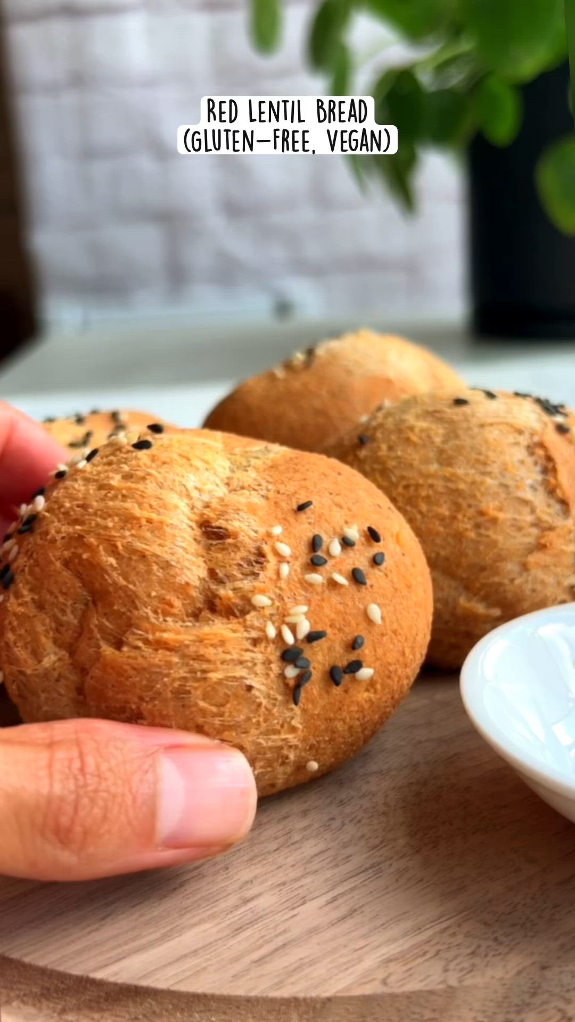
The golden brown bread roll seen at (329, 389) is at a depth of 50.7 centimeters.
